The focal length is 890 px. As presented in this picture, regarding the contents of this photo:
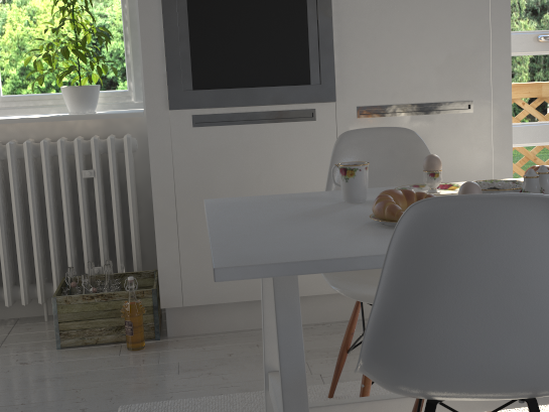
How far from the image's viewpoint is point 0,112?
151 inches

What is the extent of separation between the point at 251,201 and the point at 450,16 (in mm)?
1432

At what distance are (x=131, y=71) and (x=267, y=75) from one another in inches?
33.4

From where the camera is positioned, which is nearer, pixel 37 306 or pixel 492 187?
pixel 492 187

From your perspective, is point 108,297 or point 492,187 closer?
point 492,187

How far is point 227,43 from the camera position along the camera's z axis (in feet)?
10.6

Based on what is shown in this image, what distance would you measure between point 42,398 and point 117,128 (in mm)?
1273

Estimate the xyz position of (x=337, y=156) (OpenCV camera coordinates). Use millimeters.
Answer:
(187, -145, 2618)

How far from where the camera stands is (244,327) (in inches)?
136

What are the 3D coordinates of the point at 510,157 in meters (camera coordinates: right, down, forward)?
(0.91, -0.19, 3.40)

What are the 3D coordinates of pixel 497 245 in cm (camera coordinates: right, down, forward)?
(35, 6, 138)

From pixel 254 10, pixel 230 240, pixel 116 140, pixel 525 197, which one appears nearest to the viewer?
pixel 525 197

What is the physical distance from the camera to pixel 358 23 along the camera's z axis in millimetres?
3267

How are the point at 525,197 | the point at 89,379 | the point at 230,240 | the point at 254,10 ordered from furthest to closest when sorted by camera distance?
the point at 254,10
the point at 89,379
the point at 230,240
the point at 525,197

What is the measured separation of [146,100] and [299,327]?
163 cm

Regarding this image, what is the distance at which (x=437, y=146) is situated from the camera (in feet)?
11.0

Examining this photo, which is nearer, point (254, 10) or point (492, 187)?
point (492, 187)

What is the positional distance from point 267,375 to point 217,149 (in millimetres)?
1199

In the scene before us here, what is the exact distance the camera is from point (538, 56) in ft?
42.5

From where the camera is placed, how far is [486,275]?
4.59 feet

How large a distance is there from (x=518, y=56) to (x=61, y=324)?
10.9 metres

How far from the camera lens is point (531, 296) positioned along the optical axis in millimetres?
1408

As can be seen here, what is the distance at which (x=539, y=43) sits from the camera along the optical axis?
418 cm
